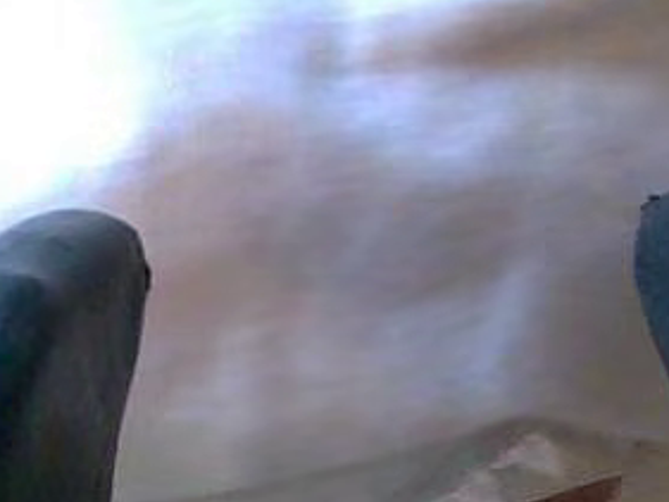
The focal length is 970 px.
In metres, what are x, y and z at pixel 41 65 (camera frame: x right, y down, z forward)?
(-0.036, -0.023, 0.121)

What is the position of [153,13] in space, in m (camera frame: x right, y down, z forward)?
(-0.022, -0.029, 0.118)

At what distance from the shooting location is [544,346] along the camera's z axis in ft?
0.41

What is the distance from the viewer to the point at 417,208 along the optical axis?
118 millimetres

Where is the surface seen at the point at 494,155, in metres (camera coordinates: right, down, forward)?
(0.019, -0.012, 0.116)

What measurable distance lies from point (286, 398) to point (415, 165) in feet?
0.12

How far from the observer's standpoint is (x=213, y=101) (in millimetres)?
117

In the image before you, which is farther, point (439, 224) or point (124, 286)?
point (439, 224)

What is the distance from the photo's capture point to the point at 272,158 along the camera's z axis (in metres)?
0.12

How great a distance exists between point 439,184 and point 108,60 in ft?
0.14

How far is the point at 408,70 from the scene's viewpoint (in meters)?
0.12

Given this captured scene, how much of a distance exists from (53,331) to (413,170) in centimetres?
5.7

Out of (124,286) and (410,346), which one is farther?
(410,346)

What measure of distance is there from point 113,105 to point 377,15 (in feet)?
0.11

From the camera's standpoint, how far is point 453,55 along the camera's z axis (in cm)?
11.4

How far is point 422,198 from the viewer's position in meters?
0.12

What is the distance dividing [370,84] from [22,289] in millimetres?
56

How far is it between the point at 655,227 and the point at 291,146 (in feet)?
0.15

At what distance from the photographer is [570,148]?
4.56 inches

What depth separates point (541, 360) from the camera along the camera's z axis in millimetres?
126
